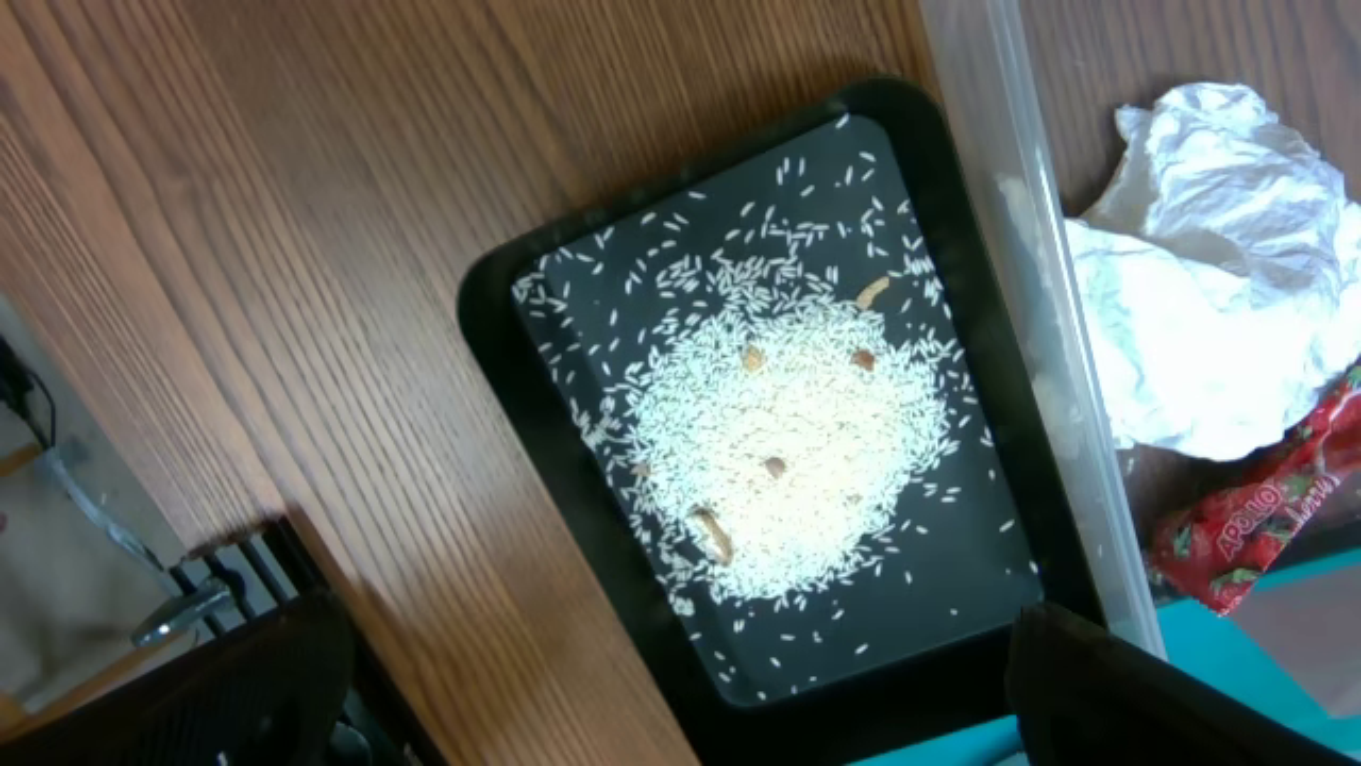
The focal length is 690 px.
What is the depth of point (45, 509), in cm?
127.6
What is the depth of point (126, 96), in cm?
28.1
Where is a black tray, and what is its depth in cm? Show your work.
Pixel: (932, 692)
Endpoints: (587, 555), (1018, 358)
Apparent span = sqrt((1018 - 587)^2 + (555 - 358)^2) = 474 px
Actual span: about 20.9 cm
Depth = focal length * actual span / apparent span = 690 * 20.9 / 474 = 30.4 cm
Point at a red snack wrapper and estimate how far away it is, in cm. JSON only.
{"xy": [1221, 541], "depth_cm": 27.0}
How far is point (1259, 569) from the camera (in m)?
0.258
